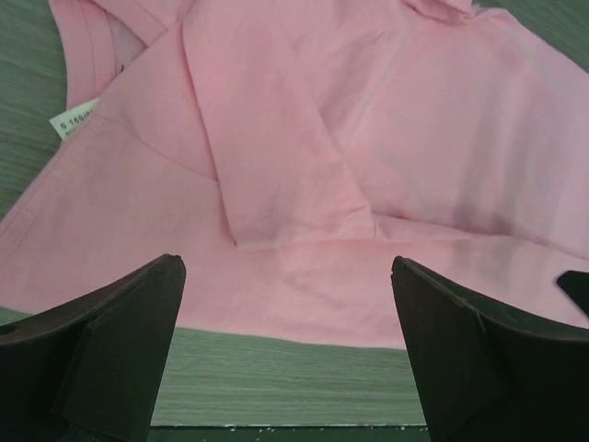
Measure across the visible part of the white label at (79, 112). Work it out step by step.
True size ≈ 2.8 cm
Edge pixels: (56, 130), (98, 99)
Size in the image = √((98 − 56)² + (130 − 99)²) = 52 px
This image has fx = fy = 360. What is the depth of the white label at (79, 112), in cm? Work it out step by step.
Distance from the camera = focal length × true size / size in the image = 360 × 2.8 / 52 = 19.4 cm
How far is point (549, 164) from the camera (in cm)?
36.1
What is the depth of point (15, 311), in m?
0.200
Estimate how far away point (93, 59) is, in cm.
20.0
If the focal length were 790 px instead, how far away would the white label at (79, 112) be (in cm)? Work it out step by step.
Distance from the camera = focal length × true size / size in the image = 790 × 2.8 / 52 = 42.5 cm
